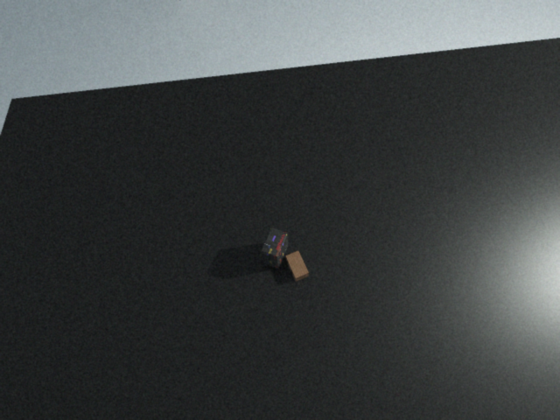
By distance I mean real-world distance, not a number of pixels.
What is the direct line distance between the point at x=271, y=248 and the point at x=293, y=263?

6 cm.

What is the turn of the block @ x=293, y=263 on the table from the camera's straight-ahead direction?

19°.

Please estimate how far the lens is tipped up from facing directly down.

27°.

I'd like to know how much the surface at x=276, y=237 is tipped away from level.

0°.

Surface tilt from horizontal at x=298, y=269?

1°.

